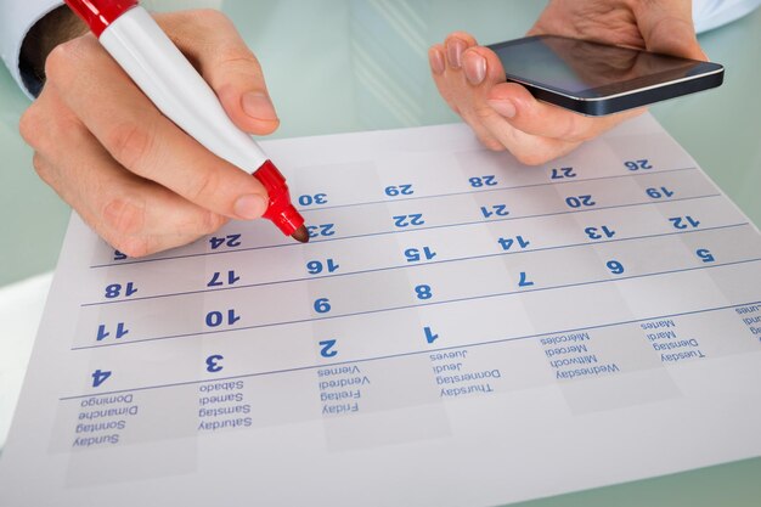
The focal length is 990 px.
Operator: For point x=703, y=170 and point x=399, y=410, which is farther from the camera?
Robot: Point x=703, y=170.
Operator: Please give distance of point x=253, y=192 from the smartphone at x=599, y=74.
Robot: 0.176 metres.
Operator: In three-dimensional space, how far apart are point x=502, y=162 and point x=703, y=170?
Robot: 0.104 metres.
Operator: how far away is the smartphone at x=599, y=74 from the camera in this shot
Robot: 0.469 metres.
